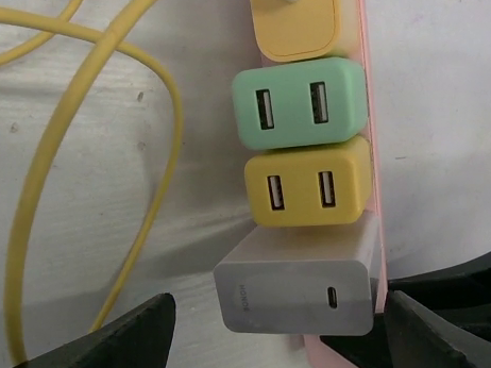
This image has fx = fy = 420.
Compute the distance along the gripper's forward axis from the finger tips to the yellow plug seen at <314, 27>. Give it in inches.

1.9 inches

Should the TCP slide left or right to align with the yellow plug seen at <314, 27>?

right

